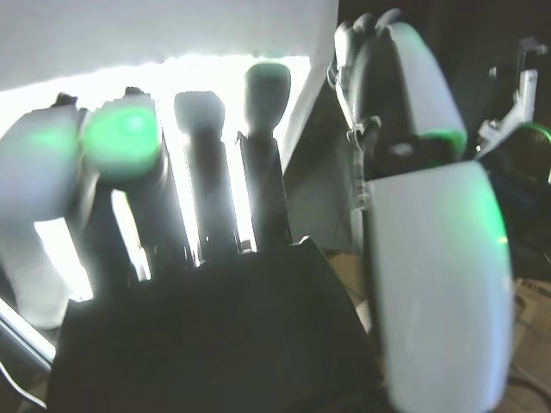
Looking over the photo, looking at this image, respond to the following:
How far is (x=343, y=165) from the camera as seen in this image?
792mm

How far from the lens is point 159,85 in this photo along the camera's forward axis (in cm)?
36.1

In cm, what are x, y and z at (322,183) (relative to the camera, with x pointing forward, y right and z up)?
(85.9, 14.0, 11.9)

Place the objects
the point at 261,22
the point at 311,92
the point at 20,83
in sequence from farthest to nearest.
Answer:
the point at 311,92 > the point at 261,22 > the point at 20,83

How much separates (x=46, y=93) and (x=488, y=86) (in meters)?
0.89

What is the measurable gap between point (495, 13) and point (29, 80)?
2.813 feet

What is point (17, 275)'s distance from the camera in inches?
21.41

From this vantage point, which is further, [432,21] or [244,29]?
[432,21]

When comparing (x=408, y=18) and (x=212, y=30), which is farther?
(x=408, y=18)

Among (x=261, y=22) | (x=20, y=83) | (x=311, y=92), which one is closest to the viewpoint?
(x=20, y=83)

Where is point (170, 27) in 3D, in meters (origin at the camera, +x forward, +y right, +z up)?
(0.317, -0.129, 0.233)

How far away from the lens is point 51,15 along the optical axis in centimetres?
25.3

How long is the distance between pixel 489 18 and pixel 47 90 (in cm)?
83.8

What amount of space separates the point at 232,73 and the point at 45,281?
59.4cm

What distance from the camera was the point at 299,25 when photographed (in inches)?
16.31

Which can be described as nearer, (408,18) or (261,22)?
(261,22)

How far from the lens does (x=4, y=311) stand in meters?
0.32

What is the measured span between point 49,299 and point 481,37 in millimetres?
1165

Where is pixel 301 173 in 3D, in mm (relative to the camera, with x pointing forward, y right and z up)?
(858, 75, 151)

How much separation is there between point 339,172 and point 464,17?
0.46m

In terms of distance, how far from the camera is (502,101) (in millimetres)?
670

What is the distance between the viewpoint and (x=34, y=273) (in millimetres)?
555

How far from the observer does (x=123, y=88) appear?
0.34m
